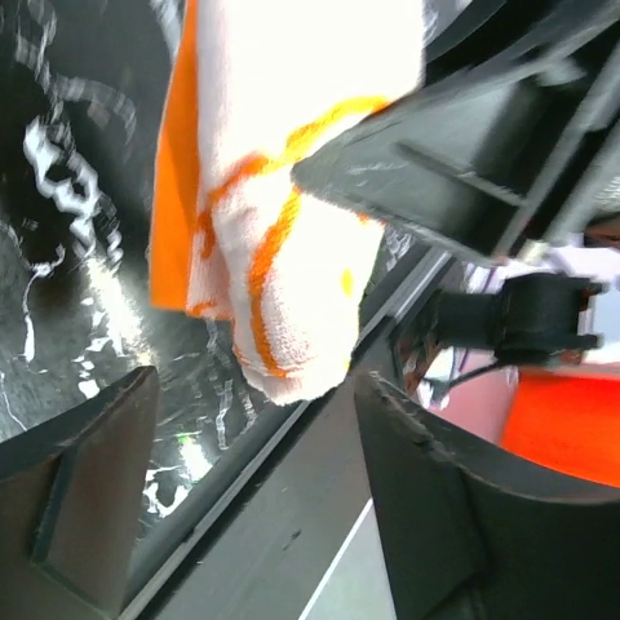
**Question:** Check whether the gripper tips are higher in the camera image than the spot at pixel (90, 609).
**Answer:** Yes

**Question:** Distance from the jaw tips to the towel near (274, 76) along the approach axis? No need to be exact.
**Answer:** About 5 cm

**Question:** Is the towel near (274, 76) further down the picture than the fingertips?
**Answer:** No

